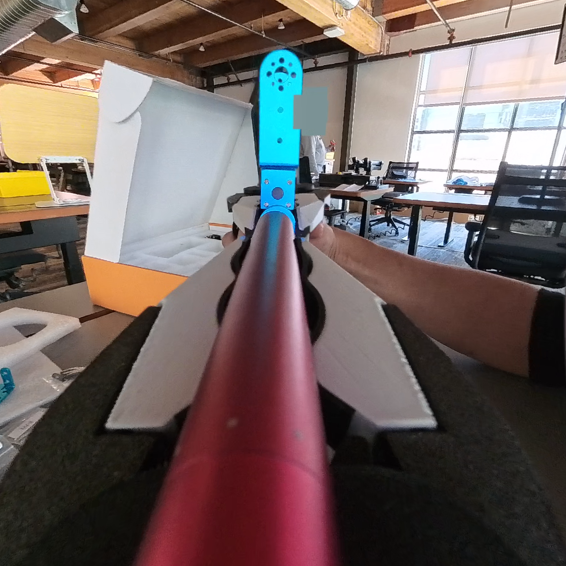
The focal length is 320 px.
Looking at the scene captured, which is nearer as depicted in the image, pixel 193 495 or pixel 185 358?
pixel 193 495

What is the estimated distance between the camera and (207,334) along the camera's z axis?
0.084m

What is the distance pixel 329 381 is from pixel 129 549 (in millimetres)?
45

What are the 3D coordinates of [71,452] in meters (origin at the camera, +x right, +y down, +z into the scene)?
(-0.039, 0.031, 0.059)

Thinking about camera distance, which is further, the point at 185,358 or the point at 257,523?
the point at 185,358

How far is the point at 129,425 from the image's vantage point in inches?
2.50

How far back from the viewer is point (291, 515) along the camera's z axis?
0.043m

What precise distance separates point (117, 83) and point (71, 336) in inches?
13.10

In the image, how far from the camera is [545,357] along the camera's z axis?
13.58 inches

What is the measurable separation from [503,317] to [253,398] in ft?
1.282

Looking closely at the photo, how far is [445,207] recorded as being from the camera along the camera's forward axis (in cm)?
212.0

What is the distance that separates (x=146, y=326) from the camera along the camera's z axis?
3.38 inches

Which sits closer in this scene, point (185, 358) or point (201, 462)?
point (201, 462)

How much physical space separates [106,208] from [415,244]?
2537 mm

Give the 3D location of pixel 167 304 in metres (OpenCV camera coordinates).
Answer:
(-0.034, 0.006, 0.093)

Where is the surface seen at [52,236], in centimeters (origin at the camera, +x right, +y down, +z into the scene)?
(-83.1, -17.0, 111.9)

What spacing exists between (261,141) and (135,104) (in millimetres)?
255

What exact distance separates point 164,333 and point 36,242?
4.312 feet

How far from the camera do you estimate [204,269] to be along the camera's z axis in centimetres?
10.9

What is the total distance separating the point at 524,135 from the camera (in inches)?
195.56

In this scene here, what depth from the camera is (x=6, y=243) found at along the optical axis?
40.19 inches
